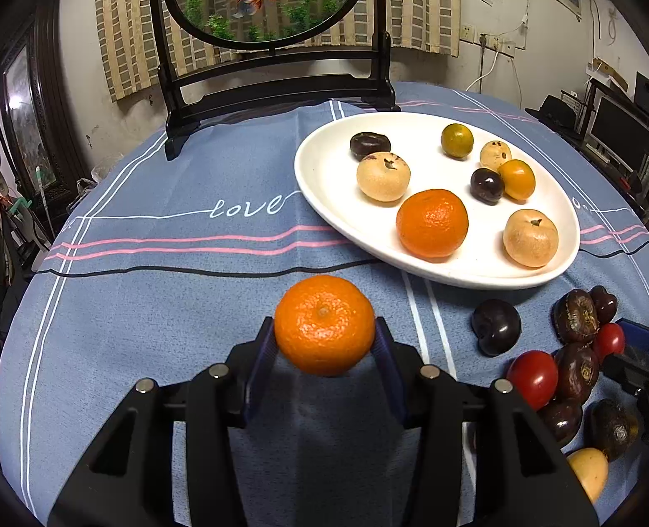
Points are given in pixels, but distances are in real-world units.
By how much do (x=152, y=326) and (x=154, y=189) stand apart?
180 millimetres

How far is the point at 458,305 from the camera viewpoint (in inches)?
5.29

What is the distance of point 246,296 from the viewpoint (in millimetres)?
141

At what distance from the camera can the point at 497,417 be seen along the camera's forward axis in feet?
0.169

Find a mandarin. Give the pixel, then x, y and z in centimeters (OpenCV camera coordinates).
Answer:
[324, 324], at (0.0, 2.4, 9.8)

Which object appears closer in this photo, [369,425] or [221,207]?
[369,425]

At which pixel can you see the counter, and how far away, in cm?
[155, 310], 13.2 cm

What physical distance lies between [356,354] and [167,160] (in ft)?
1.139

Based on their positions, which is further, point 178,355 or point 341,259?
point 341,259

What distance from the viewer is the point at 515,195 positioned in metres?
0.176

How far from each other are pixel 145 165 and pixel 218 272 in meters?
0.260

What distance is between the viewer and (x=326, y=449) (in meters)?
0.089

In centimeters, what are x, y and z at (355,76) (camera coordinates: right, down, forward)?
(12.5, -73.3, 80.8)

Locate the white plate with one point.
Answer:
(323, 189)

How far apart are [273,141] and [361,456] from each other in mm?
304

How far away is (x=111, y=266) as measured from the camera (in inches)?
6.02

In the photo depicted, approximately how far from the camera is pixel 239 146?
276mm

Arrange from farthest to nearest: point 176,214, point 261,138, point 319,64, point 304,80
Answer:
point 319,64, point 304,80, point 261,138, point 176,214

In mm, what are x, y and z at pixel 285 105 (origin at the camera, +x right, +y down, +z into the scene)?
(-66, -267, 371)

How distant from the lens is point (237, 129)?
1.049ft
